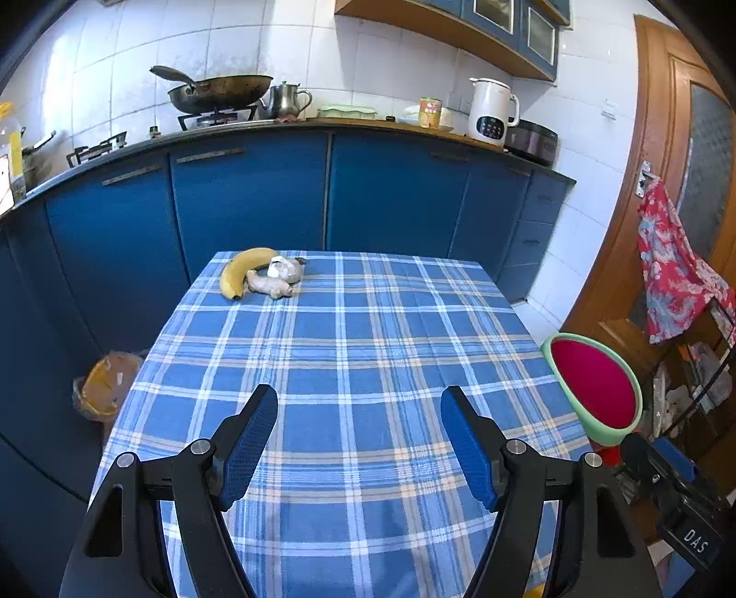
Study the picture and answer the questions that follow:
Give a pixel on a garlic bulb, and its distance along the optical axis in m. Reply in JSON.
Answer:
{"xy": [286, 269], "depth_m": 0.426}

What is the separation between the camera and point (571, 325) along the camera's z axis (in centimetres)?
122.5

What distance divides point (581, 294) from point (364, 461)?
1457 millimetres

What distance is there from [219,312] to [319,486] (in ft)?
0.917

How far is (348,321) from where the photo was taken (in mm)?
385

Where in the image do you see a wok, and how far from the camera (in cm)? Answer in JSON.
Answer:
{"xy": [216, 92], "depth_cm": 49.4}

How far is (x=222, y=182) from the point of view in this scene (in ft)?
1.773

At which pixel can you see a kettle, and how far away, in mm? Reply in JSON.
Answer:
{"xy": [492, 113], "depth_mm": 805}

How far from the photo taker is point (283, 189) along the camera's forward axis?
61.7 cm

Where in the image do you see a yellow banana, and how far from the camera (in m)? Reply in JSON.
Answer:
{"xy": [240, 272], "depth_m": 0.419}

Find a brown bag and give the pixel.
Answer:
(108, 384)

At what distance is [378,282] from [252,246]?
38.6 centimetres

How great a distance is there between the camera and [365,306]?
416 millimetres

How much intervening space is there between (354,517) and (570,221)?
1.568 m

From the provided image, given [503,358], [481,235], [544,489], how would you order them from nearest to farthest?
[544,489], [503,358], [481,235]

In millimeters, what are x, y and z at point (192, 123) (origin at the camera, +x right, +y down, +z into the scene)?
(-503, -566, 589)

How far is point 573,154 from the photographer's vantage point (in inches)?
37.97

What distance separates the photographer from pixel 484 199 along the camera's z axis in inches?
35.31

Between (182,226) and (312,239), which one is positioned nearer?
(182,226)

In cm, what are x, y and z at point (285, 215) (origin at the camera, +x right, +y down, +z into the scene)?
(-19.0, -24.5, 66.1)

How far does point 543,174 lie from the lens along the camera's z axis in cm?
93.7

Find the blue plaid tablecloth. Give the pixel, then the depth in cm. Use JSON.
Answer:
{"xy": [359, 350], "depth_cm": 34.6}

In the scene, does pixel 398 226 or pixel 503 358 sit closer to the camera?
pixel 503 358
